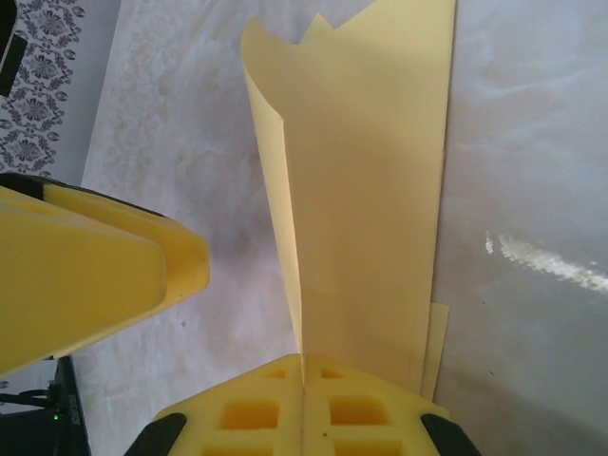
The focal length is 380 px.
Q: which is nearer, the spot at (x=260, y=294) or the spot at (x=351, y=161)
A. the spot at (x=351, y=161) B. the spot at (x=260, y=294)
A: A.
Q: Tell me how far into the scene the spot at (x=402, y=303) sits, measured from the camera.
A. 10.2 centimetres B. 17.1 centimetres C. 6.1 centimetres
A: A.
Q: Compute the depth of the spot at (x=556, y=318) in camera coordinates.
A. 7.6 centimetres B. 13.7 centimetres
A: A.
